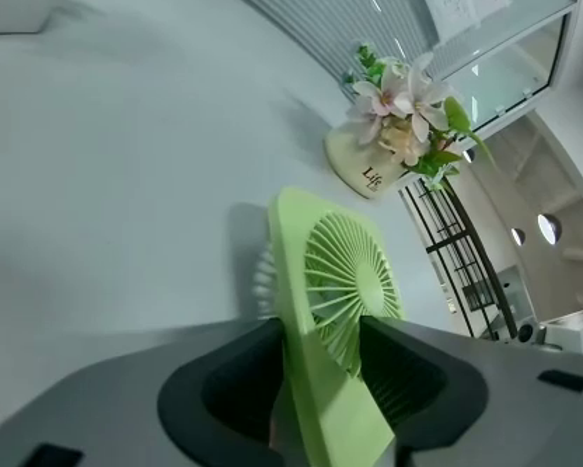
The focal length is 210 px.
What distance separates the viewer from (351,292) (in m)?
0.12

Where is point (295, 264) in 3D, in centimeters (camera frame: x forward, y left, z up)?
(10.3, -0.2, -1.5)

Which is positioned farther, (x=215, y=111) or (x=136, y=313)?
(x=215, y=111)

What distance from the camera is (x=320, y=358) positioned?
3.71 inches

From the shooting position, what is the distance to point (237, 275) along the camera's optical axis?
121 millimetres

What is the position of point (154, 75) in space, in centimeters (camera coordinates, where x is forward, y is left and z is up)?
(13.1, 11.3, 12.1)

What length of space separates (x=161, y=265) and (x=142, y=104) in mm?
110

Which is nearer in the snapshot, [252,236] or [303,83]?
[252,236]

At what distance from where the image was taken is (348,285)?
0.385 feet

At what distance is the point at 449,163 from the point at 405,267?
0.17 meters

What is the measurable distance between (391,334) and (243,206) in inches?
4.59

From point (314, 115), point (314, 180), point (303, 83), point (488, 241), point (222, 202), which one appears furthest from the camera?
point (488, 241)

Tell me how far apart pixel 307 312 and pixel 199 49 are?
279 millimetres

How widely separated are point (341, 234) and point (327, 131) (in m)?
0.28

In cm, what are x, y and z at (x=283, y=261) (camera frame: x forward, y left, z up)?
(10.3, 0.4, -1.4)

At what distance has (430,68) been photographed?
743 millimetres

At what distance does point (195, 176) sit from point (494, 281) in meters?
2.29

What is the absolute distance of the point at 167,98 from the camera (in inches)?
5.24

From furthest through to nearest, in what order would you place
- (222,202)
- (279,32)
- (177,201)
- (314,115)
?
(279,32)
(314,115)
(222,202)
(177,201)

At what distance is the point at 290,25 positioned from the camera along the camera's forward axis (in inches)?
21.52

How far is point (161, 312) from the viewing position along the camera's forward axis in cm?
8.7

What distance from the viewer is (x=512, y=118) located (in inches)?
43.55

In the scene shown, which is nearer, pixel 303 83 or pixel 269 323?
pixel 269 323
